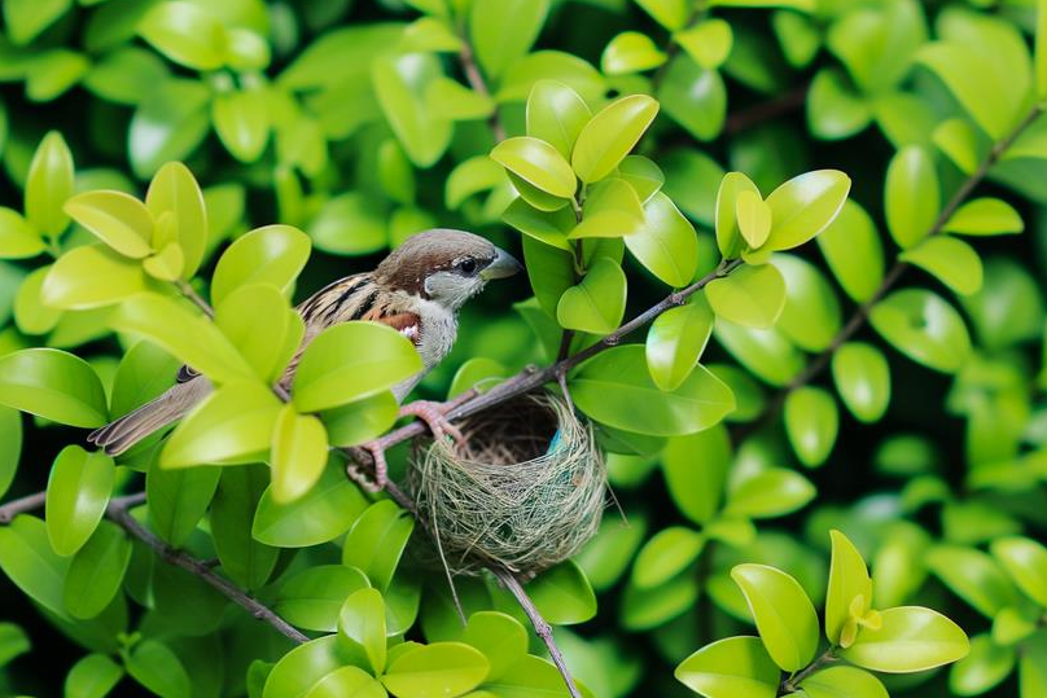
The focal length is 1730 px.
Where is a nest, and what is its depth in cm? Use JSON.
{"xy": [509, 487], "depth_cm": 52.4}
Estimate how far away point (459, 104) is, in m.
0.588
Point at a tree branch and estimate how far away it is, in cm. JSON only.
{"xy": [885, 284], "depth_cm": 60.2}
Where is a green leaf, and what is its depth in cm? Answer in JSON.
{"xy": [642, 400], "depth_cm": 50.7}
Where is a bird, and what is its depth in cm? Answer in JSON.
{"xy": [377, 298], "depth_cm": 58.8}
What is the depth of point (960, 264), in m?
0.571
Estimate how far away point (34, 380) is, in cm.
49.3
